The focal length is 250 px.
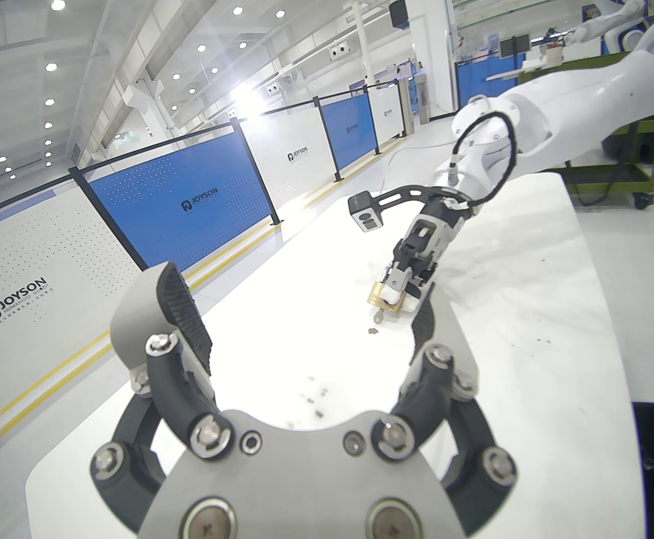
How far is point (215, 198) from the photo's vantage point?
2.261m

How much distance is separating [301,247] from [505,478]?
1.922 feet

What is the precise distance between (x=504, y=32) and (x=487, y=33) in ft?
0.884

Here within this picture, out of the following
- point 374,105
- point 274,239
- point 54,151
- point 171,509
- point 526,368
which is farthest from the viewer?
point 54,151

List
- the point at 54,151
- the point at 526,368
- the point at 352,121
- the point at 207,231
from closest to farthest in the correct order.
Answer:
the point at 526,368, the point at 207,231, the point at 352,121, the point at 54,151

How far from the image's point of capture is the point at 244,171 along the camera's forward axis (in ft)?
8.028

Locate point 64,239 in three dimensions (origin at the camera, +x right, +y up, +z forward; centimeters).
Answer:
(-160.3, 21.5, 150.2)

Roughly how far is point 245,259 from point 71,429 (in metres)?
1.567

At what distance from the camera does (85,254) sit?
159.3cm

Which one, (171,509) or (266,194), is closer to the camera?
(171,509)

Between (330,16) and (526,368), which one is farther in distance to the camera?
(330,16)

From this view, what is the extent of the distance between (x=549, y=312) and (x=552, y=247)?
0.145 metres

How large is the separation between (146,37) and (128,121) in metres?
1.534

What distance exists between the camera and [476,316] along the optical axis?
11.60 inches

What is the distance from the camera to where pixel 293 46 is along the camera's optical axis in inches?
194.58

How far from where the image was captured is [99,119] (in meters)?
4.490

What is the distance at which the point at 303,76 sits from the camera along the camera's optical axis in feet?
17.010

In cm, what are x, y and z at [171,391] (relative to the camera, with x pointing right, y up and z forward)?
(-3.7, -3.2, 6.5)

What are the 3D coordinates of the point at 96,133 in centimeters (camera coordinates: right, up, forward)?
(-426.2, 277.8, 457.5)

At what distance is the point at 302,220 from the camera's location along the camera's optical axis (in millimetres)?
2639

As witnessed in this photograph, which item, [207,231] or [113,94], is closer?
[207,231]

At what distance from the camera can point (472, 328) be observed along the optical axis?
0.928 ft

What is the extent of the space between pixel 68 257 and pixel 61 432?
1.052 meters
